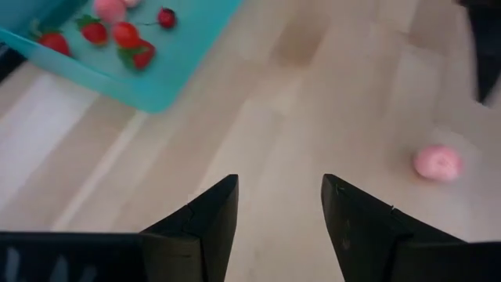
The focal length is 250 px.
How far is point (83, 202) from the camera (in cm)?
21.9
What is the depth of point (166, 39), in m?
0.29
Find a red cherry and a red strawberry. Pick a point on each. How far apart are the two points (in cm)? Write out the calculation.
Red cherry: pixel (166, 18), depth ≈ 28.8 cm
Red strawberry: pixel (92, 30), depth ≈ 27.4 cm
Offset in the image plane ≈ 7.8 cm
Depth offset = 28.8 − 27.4 = 1.4 cm
Straight-line distance = √(offset in the image plane² + depth offset²) = √(7.8² + 1.4²) = 7.9 cm
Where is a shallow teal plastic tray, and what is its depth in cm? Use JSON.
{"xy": [84, 67], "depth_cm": 20.2}
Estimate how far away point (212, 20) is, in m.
0.31
